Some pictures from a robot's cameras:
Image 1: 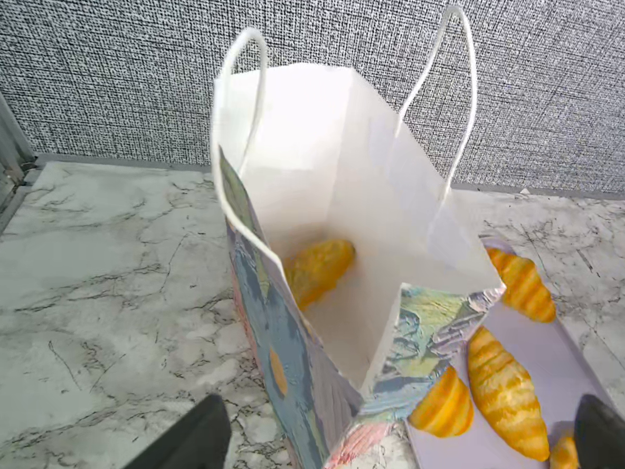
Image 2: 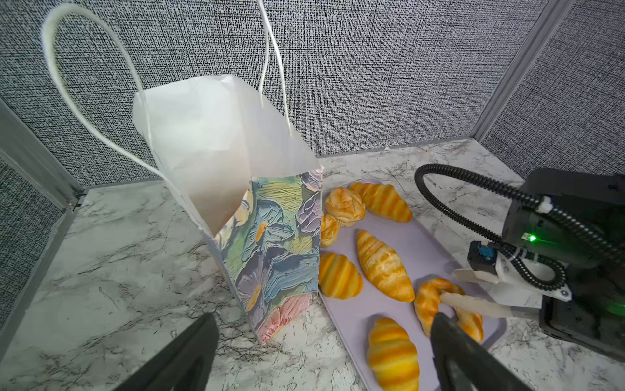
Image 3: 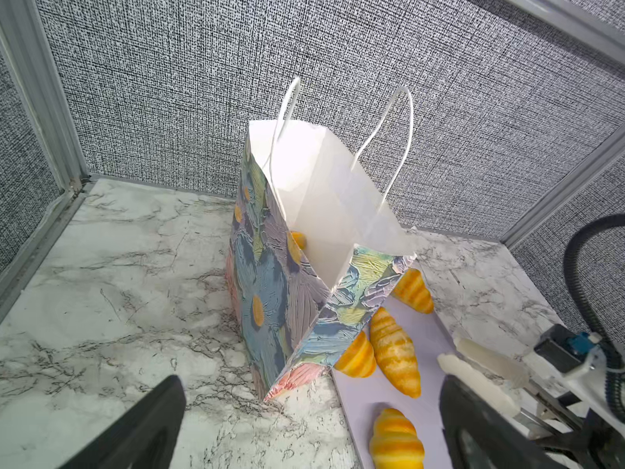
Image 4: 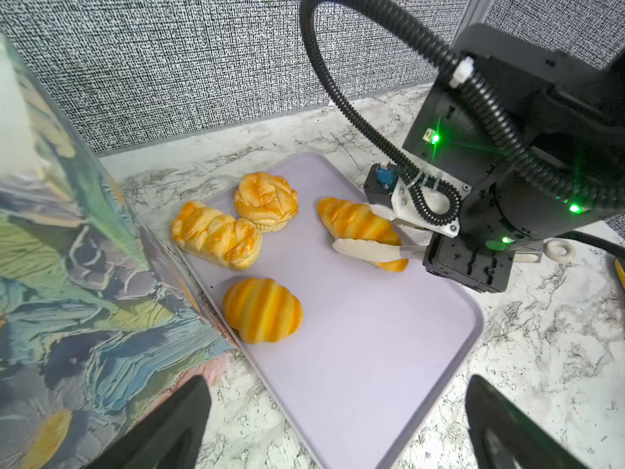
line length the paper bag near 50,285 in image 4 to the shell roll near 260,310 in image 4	18.8 centimetres
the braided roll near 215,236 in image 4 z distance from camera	32.6 centimetres
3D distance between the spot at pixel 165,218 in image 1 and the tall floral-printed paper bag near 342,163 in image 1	28.4 centimetres
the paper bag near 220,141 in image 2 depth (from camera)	31.7 centimetres
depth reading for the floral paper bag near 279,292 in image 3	25.7 centimetres
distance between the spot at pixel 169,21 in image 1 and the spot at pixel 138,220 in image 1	23.2 centimetres
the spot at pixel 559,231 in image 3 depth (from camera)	76.5 centimetres
